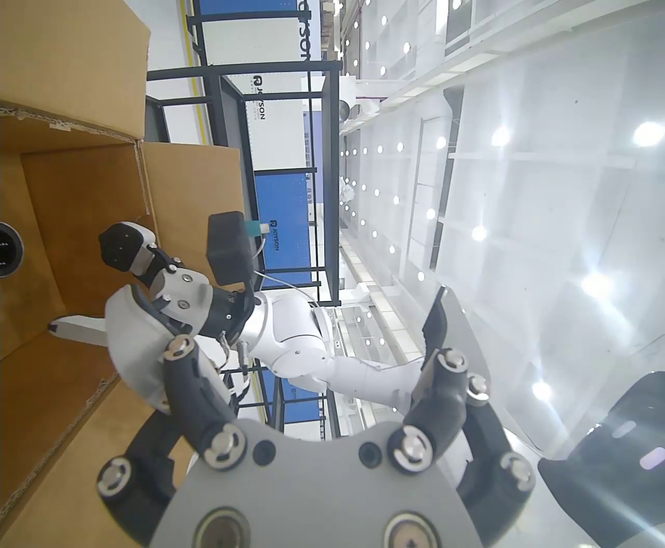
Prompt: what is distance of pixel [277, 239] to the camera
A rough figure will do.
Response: about 3.12 m

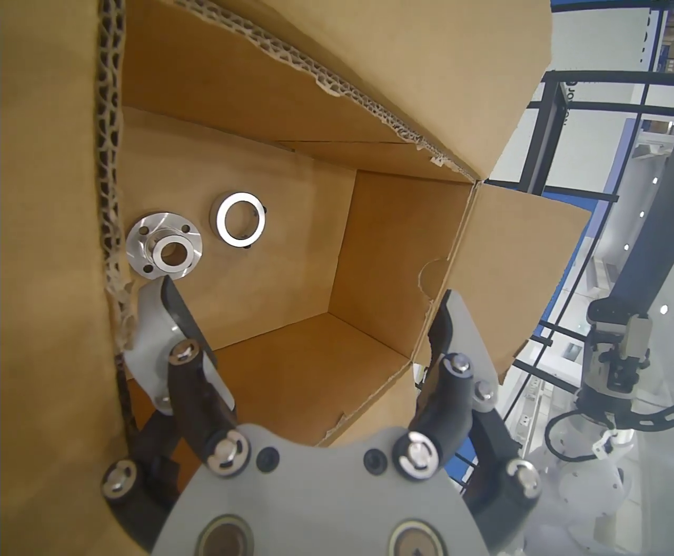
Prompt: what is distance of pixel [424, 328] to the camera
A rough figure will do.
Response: about 0.31 m

